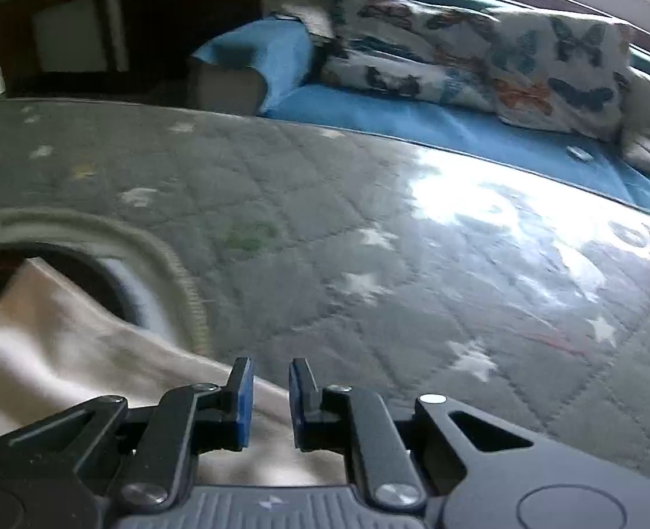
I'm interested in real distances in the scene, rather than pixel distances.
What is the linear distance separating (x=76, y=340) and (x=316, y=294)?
12.9cm

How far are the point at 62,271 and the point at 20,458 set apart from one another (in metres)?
0.22

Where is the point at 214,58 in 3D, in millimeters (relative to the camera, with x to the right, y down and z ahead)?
(-291, -568, 1058)

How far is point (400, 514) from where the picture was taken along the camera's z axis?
0.05m

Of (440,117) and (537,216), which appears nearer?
(537,216)

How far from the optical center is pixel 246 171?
0.32 metres

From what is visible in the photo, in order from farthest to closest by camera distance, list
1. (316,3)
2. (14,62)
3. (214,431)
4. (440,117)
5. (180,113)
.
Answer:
(14,62) > (316,3) > (440,117) > (180,113) > (214,431)

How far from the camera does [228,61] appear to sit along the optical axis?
105.4 centimetres

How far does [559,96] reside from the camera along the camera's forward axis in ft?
4.20

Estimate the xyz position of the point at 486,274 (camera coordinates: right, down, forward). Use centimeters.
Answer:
(10.0, 0.6, 25.2)

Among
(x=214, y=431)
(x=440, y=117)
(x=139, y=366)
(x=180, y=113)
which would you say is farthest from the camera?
(x=440, y=117)

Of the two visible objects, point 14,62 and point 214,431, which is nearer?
point 214,431

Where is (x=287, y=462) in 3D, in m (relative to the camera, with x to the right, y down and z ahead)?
(-0.013, 0.078, 0.156)

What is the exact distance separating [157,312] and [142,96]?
90.44 inches

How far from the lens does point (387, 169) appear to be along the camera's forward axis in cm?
33.5

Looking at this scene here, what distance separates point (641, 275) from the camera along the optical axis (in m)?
0.26

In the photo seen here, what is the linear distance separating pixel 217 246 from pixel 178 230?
1.25 inches

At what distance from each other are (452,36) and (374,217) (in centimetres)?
137.0

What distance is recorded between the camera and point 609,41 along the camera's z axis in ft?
3.78

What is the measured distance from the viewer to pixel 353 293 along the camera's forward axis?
0.764 feet

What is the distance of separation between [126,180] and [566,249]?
336 millimetres

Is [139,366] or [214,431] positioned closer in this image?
[214,431]

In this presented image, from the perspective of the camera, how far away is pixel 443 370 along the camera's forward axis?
0.20 metres
